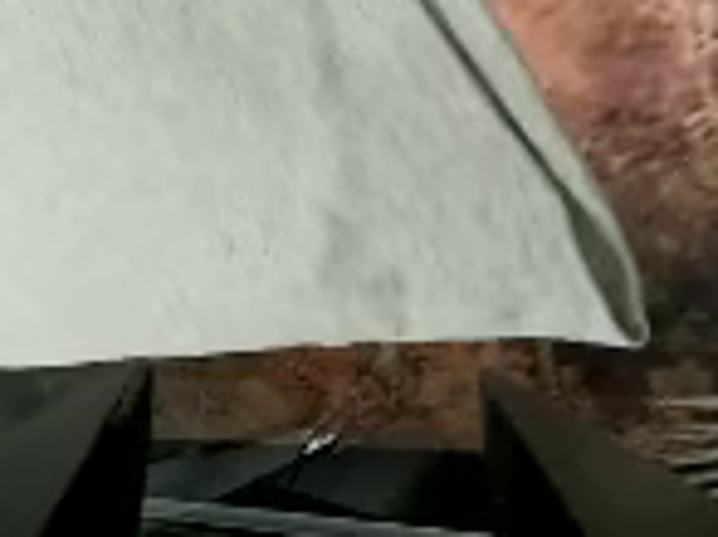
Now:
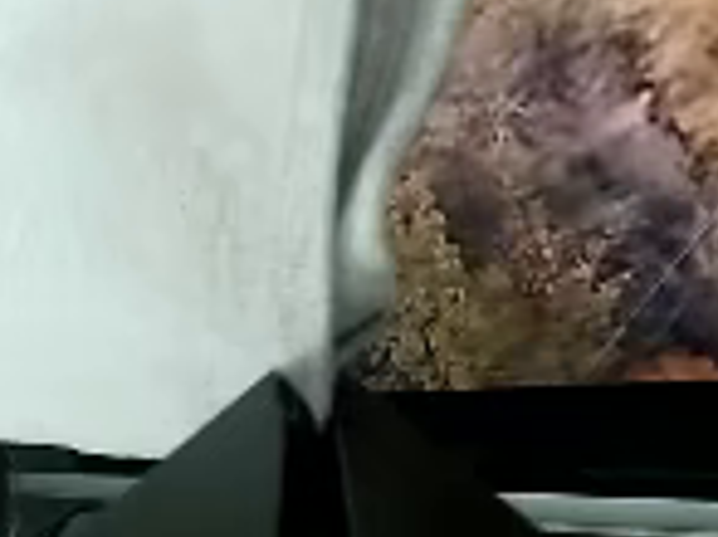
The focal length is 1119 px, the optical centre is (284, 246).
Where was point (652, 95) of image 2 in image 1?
moved
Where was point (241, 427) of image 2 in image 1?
on the gripper
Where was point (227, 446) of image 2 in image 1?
on the gripper
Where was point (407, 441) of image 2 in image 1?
on the gripper
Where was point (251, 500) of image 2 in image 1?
on the gripper
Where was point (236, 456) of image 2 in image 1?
on the gripper
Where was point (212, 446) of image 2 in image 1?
on the gripper
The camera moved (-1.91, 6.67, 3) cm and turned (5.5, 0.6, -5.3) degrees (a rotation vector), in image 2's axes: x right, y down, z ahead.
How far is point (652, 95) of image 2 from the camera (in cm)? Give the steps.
Match in image 1: it moved, so can't triangulate
Estimated depth ~ 23.9 cm
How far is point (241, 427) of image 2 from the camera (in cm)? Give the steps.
Match in image 1: it moves with the camera, so can't triangulate
Estimated depth ~ 13.8 cm
